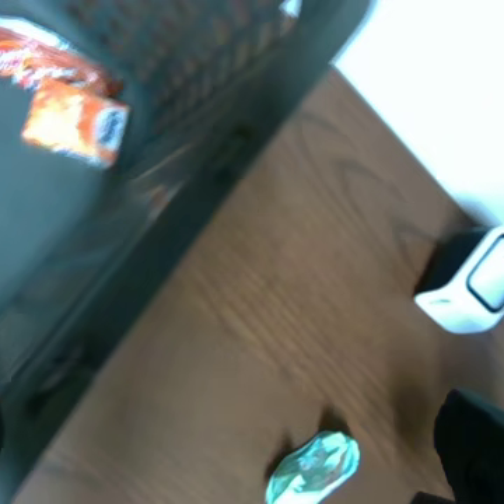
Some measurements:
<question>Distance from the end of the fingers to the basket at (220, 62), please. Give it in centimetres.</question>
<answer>27.2 cm.</answer>
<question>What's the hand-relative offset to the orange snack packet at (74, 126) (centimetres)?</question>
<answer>Left: 11.4 cm / up: 0.2 cm / forward: 30.2 cm.</answer>
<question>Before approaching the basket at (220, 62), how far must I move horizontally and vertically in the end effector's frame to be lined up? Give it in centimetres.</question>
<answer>Right: 0.3 cm / up: 5.2 cm.</answer>
